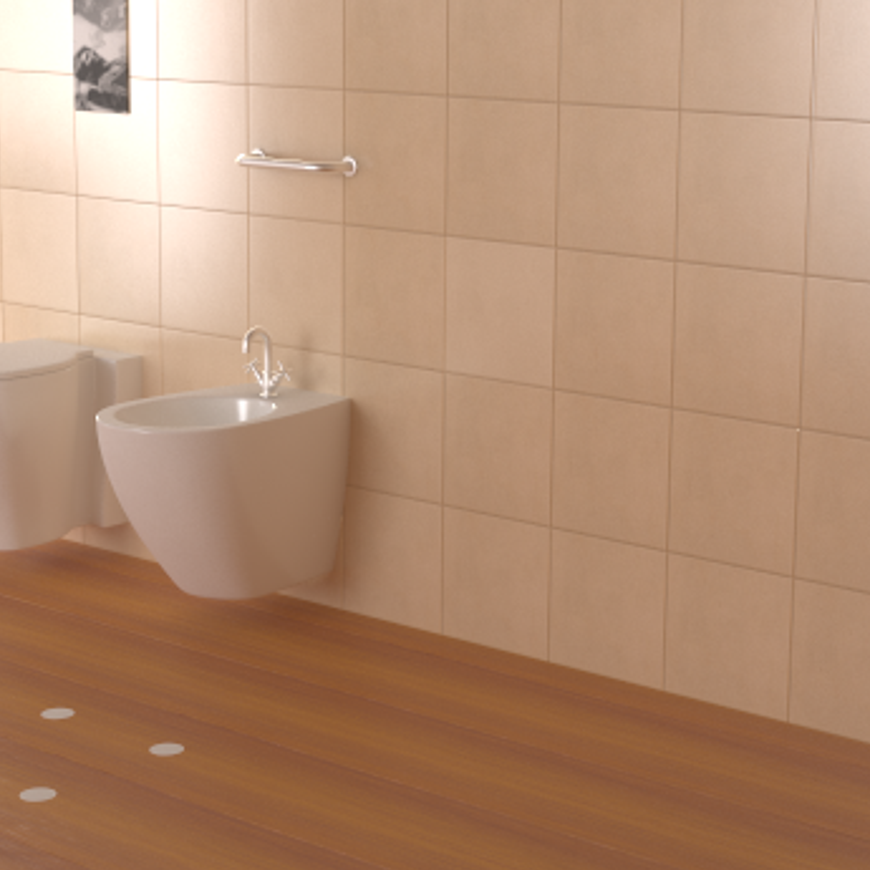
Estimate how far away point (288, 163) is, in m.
4.471
